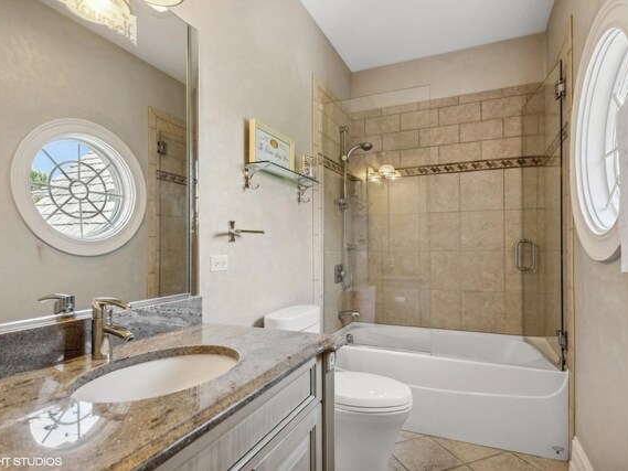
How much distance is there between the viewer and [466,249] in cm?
298

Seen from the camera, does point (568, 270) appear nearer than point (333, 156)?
Yes

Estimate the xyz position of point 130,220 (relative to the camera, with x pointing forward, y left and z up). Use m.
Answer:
(1.25, 0.65, 0.06)

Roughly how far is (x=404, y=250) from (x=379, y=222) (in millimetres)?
310

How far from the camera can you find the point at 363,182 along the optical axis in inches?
113

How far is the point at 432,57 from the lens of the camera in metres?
3.17

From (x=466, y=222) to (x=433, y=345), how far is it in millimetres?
1094

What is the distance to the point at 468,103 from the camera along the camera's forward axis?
3.02 metres

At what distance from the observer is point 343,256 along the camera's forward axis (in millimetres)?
2898

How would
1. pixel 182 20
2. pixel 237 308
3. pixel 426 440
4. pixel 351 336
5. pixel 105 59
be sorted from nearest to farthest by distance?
1. pixel 105 59
2. pixel 182 20
3. pixel 237 308
4. pixel 426 440
5. pixel 351 336

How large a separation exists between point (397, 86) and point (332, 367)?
2.93 m

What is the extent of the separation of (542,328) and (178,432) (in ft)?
8.86

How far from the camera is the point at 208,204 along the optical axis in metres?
1.58

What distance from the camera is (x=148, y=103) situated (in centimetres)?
132

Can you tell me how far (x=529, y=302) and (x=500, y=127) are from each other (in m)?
1.48

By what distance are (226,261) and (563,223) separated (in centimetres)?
199

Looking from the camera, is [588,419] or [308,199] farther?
[308,199]

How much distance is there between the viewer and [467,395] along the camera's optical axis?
6.95 ft

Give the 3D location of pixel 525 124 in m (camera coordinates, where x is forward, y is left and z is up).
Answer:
(2.82, -1.76, 0.92)

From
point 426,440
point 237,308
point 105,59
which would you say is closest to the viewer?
point 105,59

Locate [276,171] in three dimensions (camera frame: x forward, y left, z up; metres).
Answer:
(2.08, 0.22, 0.38)

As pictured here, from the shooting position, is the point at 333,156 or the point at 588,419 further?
the point at 333,156

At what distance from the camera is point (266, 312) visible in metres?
2.02
